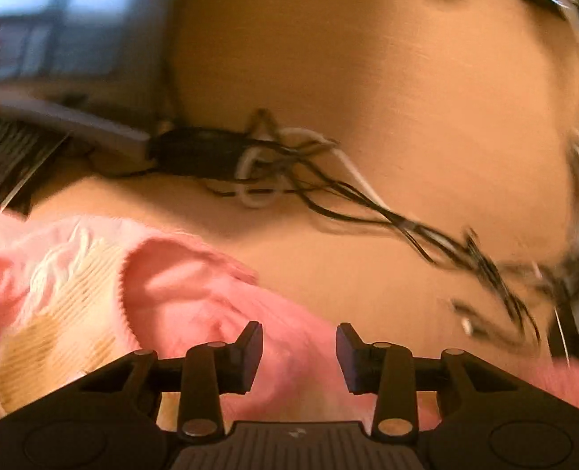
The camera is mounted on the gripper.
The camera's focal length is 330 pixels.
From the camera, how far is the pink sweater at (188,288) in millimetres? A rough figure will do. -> 185
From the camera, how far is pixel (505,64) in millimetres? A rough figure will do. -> 239
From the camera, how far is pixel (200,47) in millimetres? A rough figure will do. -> 366
